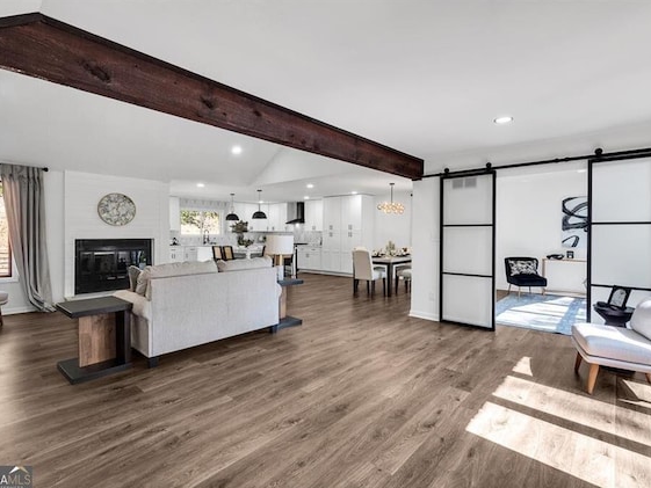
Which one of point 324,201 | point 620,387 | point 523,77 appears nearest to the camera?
point 523,77

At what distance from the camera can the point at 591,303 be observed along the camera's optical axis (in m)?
3.89

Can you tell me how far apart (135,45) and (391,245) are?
6803 mm

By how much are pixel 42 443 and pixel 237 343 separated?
6.86ft

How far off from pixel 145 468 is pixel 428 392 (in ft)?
6.77

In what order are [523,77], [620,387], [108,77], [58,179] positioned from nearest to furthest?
[108,77]
[523,77]
[620,387]
[58,179]

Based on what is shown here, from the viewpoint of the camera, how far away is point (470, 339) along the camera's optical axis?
170 inches

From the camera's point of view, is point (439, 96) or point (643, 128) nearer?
point (439, 96)

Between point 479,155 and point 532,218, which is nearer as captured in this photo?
point 479,155

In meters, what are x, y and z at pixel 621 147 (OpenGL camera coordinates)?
(3.22, 1.05, -3.72)

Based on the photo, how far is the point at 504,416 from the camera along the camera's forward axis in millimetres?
2477

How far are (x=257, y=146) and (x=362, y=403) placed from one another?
5.06 meters

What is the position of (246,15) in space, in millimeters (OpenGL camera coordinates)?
(-413, 1200, -1815)

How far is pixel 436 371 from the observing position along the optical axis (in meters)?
3.28

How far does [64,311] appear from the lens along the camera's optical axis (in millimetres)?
3094

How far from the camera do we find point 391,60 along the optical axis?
2.27m

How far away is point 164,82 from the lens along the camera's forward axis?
2.33 meters

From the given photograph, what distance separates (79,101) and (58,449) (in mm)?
4079

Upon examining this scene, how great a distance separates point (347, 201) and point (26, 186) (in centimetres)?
692

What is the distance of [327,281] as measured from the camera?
9.20 meters

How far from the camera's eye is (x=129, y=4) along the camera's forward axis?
1719mm

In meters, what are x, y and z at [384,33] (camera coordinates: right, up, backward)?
(0.34, 1.20, -1.96)

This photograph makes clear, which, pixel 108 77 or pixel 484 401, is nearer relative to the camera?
pixel 108 77
